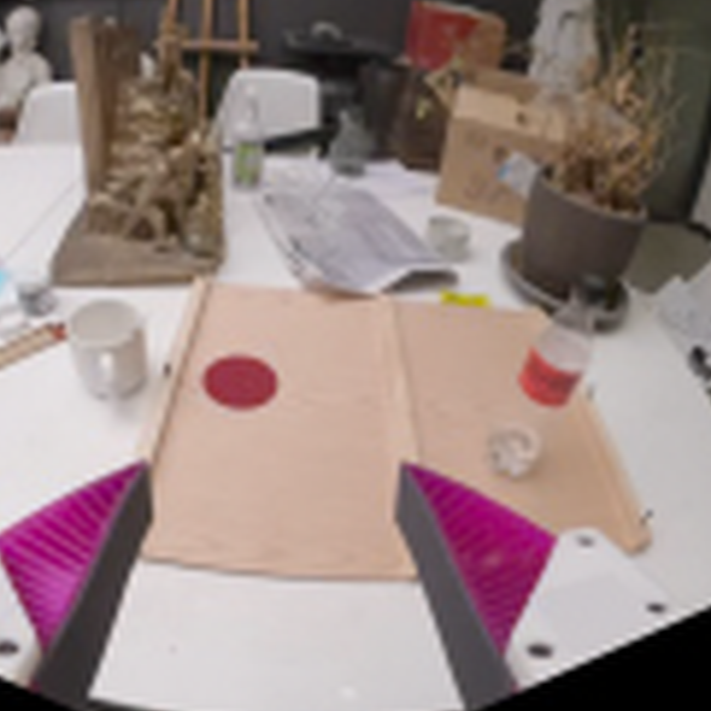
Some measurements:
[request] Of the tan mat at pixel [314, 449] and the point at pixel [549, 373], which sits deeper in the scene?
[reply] the tan mat
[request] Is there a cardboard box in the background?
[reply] Yes, a cardboard box sits at the back of the table.
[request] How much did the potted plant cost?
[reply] The photo can't tell us what the plant cost.
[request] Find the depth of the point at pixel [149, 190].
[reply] about 69.3 centimetres
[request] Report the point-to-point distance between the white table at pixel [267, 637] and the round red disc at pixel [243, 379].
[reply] about 31.6 centimetres
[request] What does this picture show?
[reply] A gripper with magenta-sided fingers reaches over a cluttered white table holding a wooden board, a mug, a bottle, papers, a sculpture and a potted plant.
